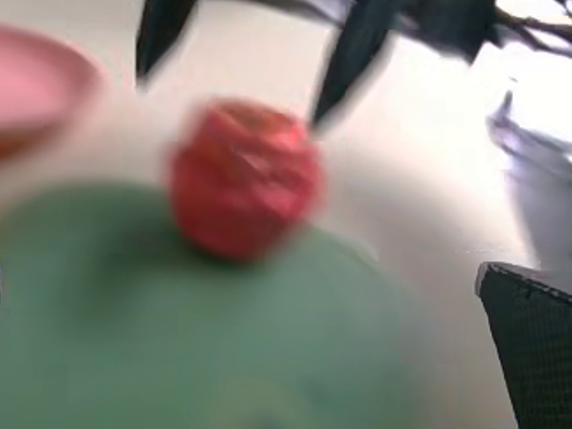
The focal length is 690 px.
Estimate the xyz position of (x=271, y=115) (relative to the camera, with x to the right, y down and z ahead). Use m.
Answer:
(-0.008, -0.046, 0.327)

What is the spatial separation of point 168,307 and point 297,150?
92 mm

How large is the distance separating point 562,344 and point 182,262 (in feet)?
0.845

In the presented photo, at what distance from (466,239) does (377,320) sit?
0.114 metres

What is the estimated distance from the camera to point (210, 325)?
0.294 metres

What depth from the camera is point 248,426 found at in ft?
0.817

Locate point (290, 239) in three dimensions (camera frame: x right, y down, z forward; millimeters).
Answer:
(1, 13, 368)

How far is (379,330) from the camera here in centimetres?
31.9

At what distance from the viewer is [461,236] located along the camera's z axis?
41.8 centimetres

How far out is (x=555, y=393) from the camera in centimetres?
8.7

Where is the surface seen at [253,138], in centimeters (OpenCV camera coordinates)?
(-1.5, -3.3, 30.5)

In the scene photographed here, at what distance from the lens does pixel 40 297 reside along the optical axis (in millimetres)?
283

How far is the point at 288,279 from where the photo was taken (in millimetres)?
336

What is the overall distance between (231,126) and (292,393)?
118mm

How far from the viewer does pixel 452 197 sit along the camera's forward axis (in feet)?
1.519

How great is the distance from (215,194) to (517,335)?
21.5 cm

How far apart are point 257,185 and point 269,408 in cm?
9.7

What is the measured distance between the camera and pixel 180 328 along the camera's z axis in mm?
287
